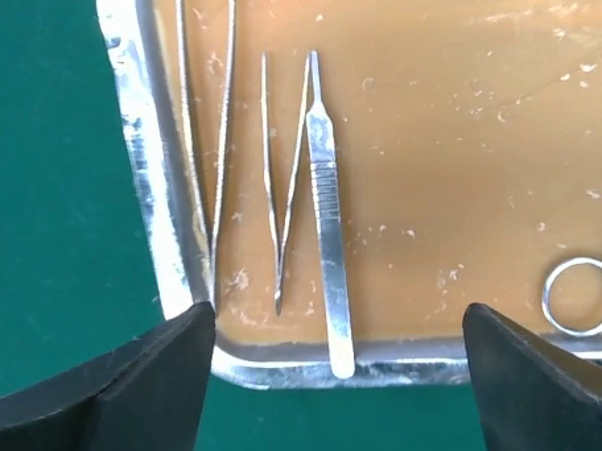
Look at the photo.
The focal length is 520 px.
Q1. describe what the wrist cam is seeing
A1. A dark two-finger gripper is over a metal tray on a green surface, with tweezers, a flat scalpel-style handle and a metal ring at the right edge.

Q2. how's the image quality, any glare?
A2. It's bright enough but a bit soft, with shiny glints on the metal.

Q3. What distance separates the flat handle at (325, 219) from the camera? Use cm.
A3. 20

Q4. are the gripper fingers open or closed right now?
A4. open, wide apart

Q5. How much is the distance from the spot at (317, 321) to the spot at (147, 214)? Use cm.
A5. 8

